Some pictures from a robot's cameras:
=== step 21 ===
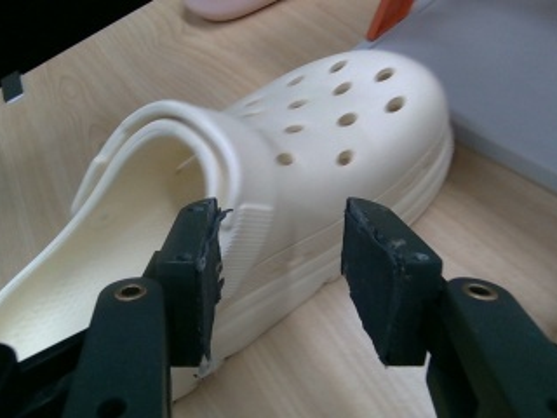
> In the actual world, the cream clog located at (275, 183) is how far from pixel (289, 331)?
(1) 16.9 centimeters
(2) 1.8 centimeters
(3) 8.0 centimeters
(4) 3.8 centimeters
3
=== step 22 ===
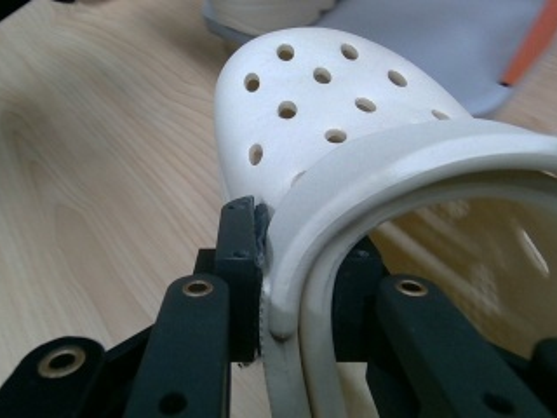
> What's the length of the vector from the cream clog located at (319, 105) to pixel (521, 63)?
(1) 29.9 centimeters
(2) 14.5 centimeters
2
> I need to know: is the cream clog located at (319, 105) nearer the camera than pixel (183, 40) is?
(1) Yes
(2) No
1
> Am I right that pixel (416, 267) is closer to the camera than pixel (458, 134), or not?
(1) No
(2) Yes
1
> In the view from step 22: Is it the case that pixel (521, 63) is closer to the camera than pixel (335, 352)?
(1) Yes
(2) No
2
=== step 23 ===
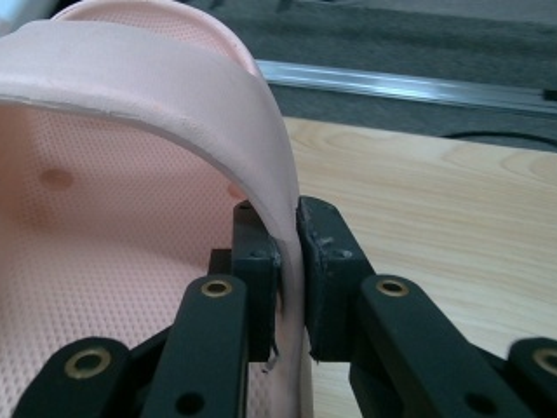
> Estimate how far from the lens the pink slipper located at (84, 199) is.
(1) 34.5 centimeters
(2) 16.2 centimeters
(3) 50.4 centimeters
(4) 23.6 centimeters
2
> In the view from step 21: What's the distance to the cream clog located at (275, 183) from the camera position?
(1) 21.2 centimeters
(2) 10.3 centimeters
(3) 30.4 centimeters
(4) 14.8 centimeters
4
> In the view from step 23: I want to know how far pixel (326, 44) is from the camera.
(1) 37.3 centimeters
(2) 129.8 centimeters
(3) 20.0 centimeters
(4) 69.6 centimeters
2
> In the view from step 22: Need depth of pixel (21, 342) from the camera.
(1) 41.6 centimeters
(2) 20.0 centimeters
2
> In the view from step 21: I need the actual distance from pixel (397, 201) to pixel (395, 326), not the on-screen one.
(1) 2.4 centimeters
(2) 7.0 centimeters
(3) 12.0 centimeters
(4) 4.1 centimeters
3
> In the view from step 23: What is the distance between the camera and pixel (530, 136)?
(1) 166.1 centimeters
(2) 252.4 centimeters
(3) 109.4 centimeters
3
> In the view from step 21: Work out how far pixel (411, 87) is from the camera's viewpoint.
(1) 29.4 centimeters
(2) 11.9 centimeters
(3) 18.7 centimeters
3
